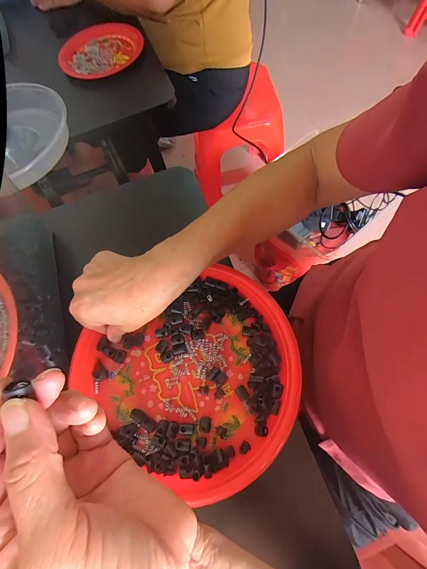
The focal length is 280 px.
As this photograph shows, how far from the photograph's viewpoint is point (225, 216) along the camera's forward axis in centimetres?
27.6

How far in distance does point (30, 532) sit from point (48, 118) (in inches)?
23.83

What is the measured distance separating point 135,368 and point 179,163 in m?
1.379

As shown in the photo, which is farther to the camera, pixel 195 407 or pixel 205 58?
pixel 205 58

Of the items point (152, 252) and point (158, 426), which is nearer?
point (152, 252)

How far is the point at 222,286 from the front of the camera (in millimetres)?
336

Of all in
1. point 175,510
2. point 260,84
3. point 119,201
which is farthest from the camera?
point 260,84

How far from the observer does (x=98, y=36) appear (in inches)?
22.76

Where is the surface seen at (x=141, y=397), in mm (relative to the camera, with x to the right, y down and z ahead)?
(-79, 125, 308)

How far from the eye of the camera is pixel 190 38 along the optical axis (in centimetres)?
64.0

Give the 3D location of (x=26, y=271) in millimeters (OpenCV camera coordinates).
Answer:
(-216, -15, 321)

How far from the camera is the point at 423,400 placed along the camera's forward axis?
0.191m

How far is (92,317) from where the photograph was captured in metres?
0.252

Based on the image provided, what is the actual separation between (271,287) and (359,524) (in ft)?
2.521

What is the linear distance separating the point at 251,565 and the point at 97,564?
0.315 ft

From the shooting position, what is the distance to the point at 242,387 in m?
0.301

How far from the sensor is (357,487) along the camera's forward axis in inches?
15.72

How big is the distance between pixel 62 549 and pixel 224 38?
889 millimetres

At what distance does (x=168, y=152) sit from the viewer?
4.656ft

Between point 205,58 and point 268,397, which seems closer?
point 268,397

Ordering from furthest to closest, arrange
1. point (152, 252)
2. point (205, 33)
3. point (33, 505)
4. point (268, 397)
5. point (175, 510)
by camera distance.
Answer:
point (205, 33) > point (268, 397) > point (152, 252) > point (175, 510) > point (33, 505)

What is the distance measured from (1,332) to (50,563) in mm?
286

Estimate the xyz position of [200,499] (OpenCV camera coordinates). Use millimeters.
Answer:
(-12, 193, 251)
